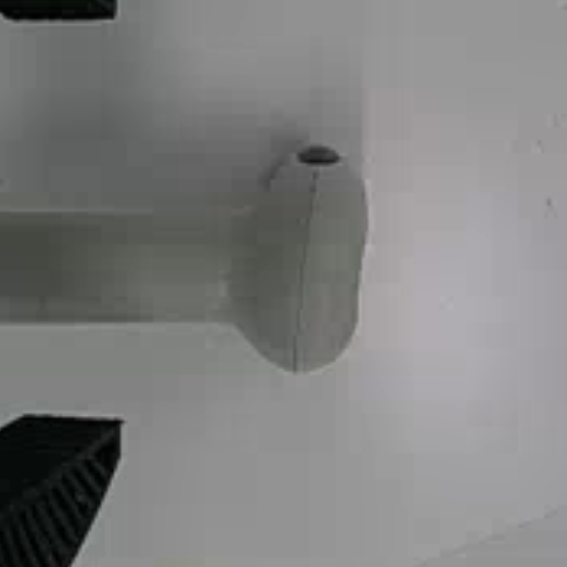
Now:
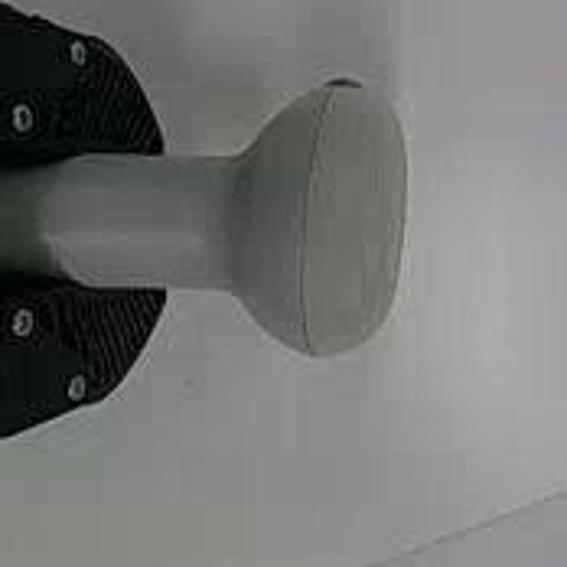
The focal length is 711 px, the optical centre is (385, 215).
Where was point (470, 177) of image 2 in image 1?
[405, 264]
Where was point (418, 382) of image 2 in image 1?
[343, 453]
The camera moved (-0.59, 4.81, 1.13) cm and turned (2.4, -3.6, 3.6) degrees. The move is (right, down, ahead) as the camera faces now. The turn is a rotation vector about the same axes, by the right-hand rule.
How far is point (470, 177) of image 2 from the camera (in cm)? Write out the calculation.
Match in image 1: (405, 264)
Lens distortion: small
With the camera's turn undone = (405, 264) rotated by (-2.4, 3.6, -3.6) degrees = (454, 291)
Shift in y = 291 - 177 = 114 px
Pixels from centre = 291 - 215 = 76 px
Depth = (focal length · move down - pixels from centre · move ahead) / shift = (711 · 4.81 - 76 · 1.13) / 114 = (3419.91 - 85.88) / 114 = 3334.03 / 114 = 29.2 cm
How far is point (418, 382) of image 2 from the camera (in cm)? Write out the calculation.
Match in image 1: (343, 453)
Lens distortion: small
With the camera's turn undone = (343, 453) rotated by (-2.4, 3.6, -3.6) degrees = (404, 487)
Shift in y = 487 - 382 = 105 px
Pixels from centre = 487 - 215 = 272 px
Depth = (focal length · move down - pixels from centre · move ahead) / shift = (711 · 4.81 - 272 · 1.13) / 105 = (3419.91 - 307.36) / 105 = 3112.55 / 105 = 29.6 cm
